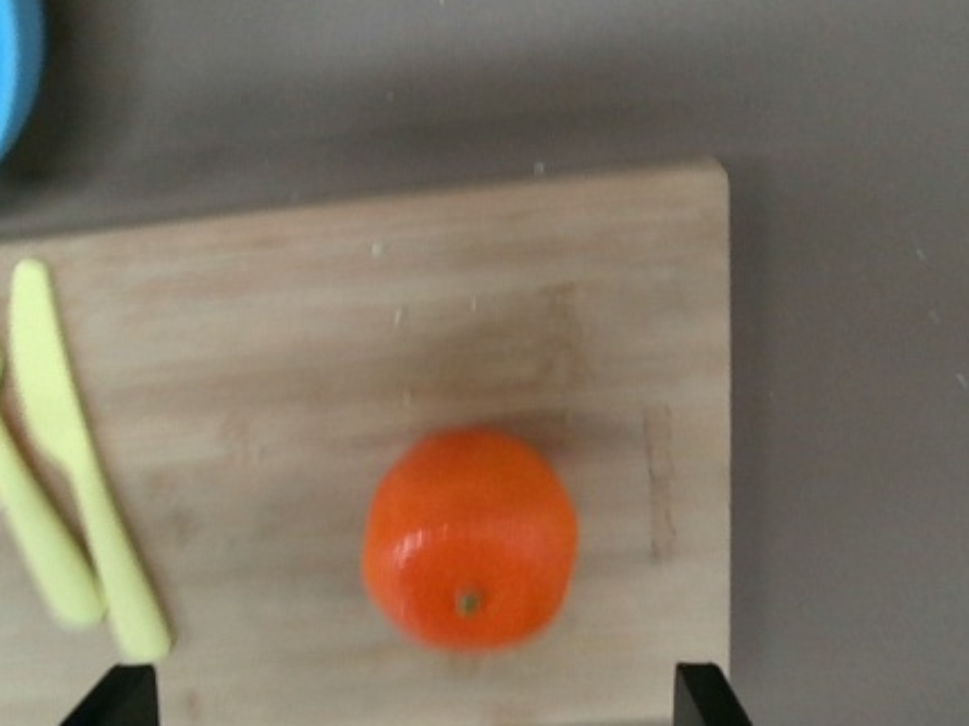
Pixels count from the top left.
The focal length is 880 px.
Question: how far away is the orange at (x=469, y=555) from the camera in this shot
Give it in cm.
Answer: 27.1 cm

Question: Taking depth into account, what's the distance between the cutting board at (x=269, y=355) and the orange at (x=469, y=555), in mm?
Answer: 101 mm

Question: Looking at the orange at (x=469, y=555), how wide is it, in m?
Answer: 0.068 m

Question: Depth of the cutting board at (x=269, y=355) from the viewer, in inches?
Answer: 12.1 in

